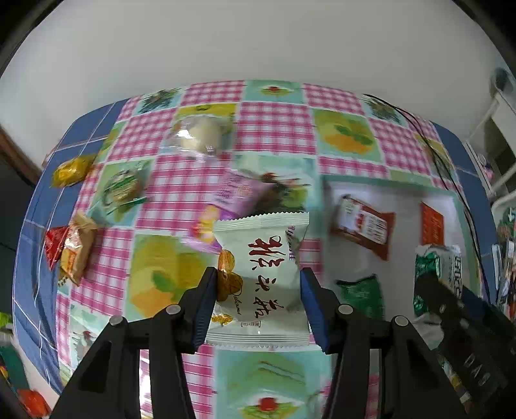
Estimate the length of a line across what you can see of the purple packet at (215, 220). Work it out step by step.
Physical size ≈ 10.1 cm
Edges: (193, 248), (251, 177)
Size in the image = √((251 - 193)² + (248 - 177)²) = 92 px
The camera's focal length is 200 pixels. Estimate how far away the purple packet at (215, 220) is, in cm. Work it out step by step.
Depth = focal length × physical size / size in the image = 200 × 10.1 / 92 = 22.0 cm
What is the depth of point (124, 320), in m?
0.064
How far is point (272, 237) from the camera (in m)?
0.120
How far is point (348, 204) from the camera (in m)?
0.212
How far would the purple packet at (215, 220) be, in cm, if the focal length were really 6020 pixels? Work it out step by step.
Depth = focal length × physical size / size in the image = 6020 × 10.1 / 92 = 660.9 cm
